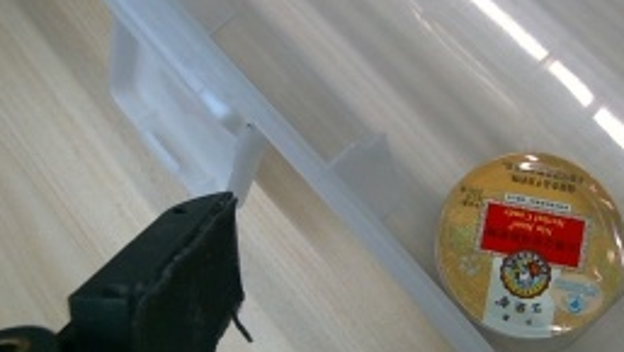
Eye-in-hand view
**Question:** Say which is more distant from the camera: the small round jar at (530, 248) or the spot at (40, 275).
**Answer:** The spot at (40, 275)

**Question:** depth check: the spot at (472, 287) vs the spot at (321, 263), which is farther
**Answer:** The spot at (321, 263)

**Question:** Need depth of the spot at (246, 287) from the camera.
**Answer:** 23.4 centimeters

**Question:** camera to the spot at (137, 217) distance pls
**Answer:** 25.3 centimeters

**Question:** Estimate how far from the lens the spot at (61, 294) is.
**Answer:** 25.3 centimeters

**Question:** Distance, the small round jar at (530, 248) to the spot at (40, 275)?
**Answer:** 21.5 centimeters

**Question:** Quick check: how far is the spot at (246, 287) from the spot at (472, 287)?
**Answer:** 9.9 centimeters

